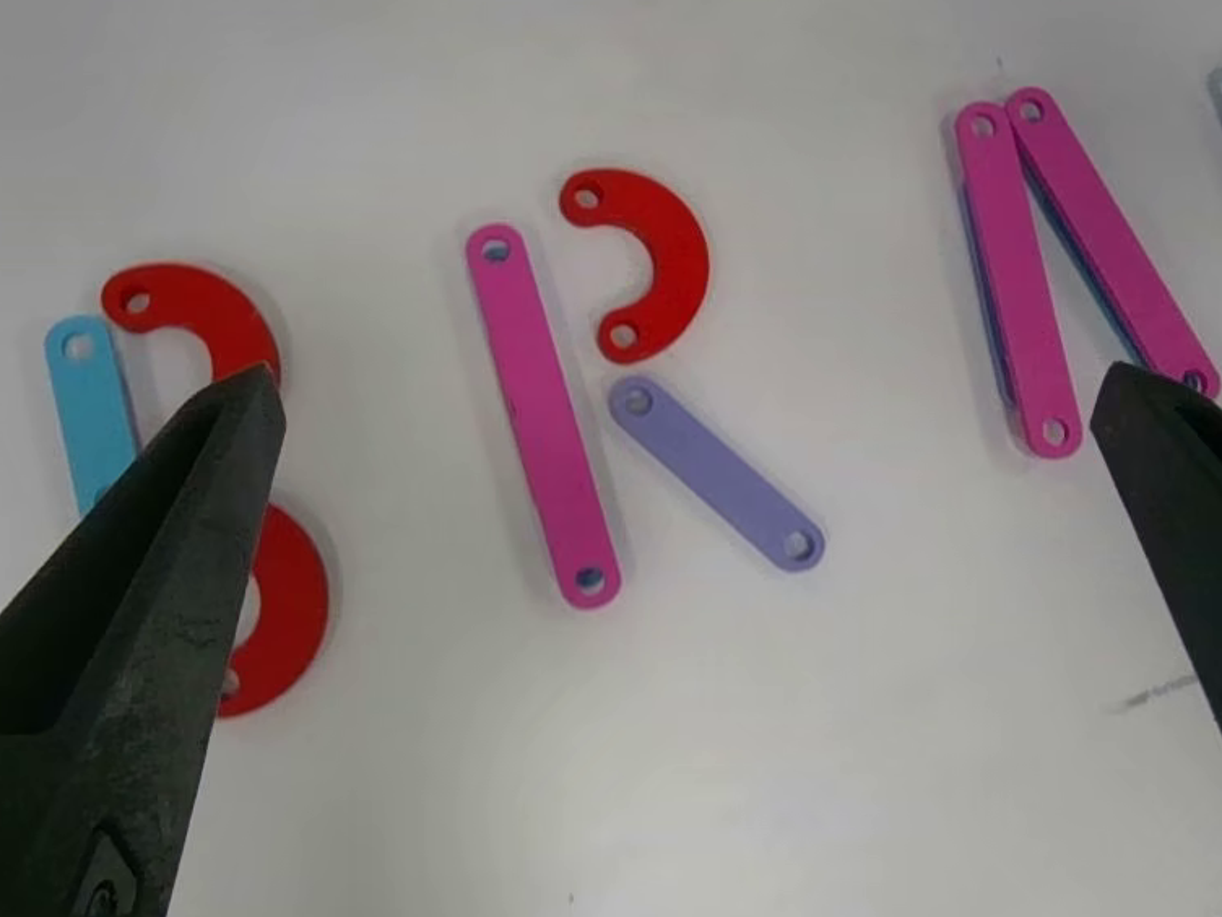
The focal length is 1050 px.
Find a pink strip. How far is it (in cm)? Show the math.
Location: (499, 265)
Edges: (486, 227), (597, 606)
Size in pixels = √((597 − 486)² + (606 − 227)²) = 395 px
Actual size ≈ 13.1 cm
Distance = focal length × actual size ÷ size in pixels = 1050 × 13.1 ÷ 395 = 34.8 cm
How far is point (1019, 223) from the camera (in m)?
0.367
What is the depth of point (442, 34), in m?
0.375
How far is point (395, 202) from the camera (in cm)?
36.1
